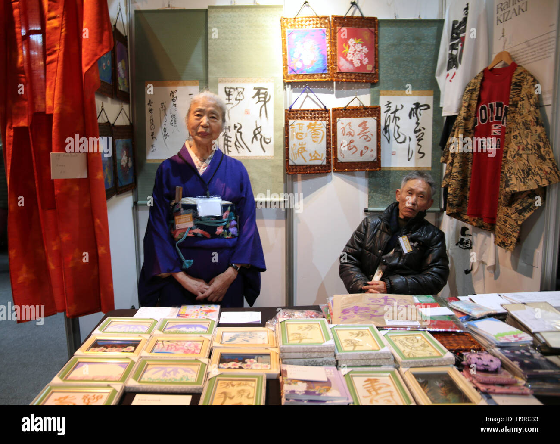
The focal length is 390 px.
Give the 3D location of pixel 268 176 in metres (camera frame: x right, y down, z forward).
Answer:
(-0.10, -0.37, 3.15)

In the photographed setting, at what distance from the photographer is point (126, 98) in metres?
2.98

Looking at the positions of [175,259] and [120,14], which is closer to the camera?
[175,259]

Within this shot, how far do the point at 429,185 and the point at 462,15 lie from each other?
1424 mm

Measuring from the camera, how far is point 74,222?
5.59 ft

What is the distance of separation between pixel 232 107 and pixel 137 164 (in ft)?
2.96

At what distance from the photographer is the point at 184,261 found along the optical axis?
2.16 meters

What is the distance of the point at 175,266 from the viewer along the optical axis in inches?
83.4

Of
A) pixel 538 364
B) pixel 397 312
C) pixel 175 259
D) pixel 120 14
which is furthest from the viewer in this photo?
pixel 120 14

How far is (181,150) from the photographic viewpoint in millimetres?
2244

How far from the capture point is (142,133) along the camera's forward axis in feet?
10.2

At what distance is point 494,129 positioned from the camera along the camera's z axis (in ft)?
8.08

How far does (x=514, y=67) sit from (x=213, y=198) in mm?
1944

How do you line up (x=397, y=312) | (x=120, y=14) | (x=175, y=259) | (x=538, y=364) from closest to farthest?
1. (x=538, y=364)
2. (x=397, y=312)
3. (x=175, y=259)
4. (x=120, y=14)

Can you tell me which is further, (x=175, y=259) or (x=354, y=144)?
(x=354, y=144)

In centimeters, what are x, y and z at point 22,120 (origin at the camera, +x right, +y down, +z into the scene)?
(-106, -42, 159)

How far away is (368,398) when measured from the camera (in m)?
1.06

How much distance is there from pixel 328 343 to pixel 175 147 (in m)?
2.34

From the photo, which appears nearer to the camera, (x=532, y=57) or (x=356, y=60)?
(x=532, y=57)

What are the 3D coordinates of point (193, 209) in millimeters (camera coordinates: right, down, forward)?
(-478, -67, 2141)

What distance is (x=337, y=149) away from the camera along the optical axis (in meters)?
3.16

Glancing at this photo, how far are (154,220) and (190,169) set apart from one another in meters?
0.35
